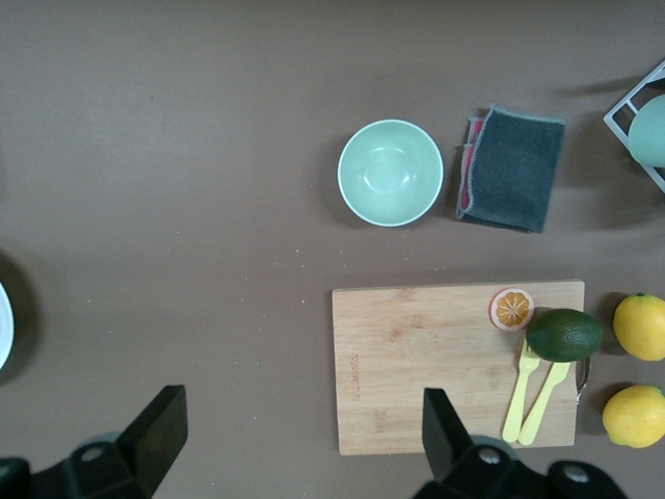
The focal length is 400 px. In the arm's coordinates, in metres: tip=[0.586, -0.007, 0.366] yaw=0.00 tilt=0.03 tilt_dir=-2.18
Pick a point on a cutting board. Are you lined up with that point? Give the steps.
Cutting board: pixel (436, 363)
Spot straight below the gripper: (328, 258)
Gap right in the image ≈ 0.143 m
Gap up in the image ≈ -0.141 m
Image right, in the arm's axes = (cos(yaw), sin(yaw)) = (cos(0.00), sin(0.00)) = (1.000, 0.000)
Image up, in the arm's axes = (-sin(yaw), cos(yaw)) = (0.000, 1.000)
Move = gap right × image right + gap up × image up = 0.143 × (1.000, 0.000) + (-0.141) × (0.000, 1.000) = (0.143, -0.141) m
New position = tip + move = (0.586, -0.007) + (0.143, -0.141) = (0.729, -0.148) m
Distance to move = √(0.143² + (-0.141)²) = 0.201 m
Lined up (within 0.02 m)? 0.201 ≥ 0.02, so no
